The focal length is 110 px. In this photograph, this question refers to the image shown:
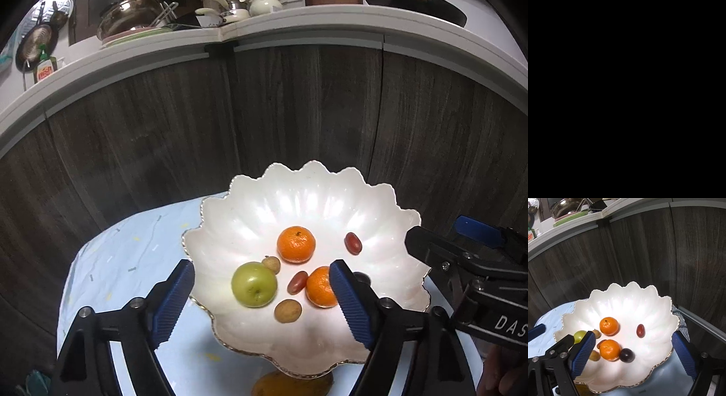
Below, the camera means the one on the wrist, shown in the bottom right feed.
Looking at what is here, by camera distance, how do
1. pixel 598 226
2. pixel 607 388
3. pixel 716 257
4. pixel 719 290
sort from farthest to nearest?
pixel 598 226 → pixel 719 290 → pixel 716 257 → pixel 607 388

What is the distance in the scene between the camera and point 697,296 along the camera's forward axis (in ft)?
0.87

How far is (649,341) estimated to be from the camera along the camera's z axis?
224mm

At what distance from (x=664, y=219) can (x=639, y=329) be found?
28.2 centimetres

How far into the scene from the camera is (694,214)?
5.98 inches

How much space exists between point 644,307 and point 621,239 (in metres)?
0.33

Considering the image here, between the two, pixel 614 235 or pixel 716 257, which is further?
pixel 614 235

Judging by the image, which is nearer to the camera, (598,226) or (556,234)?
(556,234)

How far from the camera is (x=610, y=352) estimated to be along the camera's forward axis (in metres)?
0.20

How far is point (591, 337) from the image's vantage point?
9.8 cm

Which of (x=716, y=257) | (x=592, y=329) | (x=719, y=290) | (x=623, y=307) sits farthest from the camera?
(x=623, y=307)

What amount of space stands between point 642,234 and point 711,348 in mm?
465

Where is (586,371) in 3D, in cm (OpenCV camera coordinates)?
(-8.9, 15.6, 18.5)

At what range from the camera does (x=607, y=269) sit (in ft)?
1.94

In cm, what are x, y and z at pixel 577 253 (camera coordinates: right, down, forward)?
(-24.0, -20.8, 46.8)

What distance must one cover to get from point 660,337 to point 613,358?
10.4 centimetres

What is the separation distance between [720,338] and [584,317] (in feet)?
1.38

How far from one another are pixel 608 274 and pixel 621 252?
15.0 cm

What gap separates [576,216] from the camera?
1.843ft

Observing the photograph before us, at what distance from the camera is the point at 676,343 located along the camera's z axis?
0.09m

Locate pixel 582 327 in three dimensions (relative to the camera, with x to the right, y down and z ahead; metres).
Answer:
(-0.130, 0.086, 0.293)

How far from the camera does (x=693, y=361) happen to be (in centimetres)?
6.0

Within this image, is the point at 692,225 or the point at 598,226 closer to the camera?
the point at 692,225
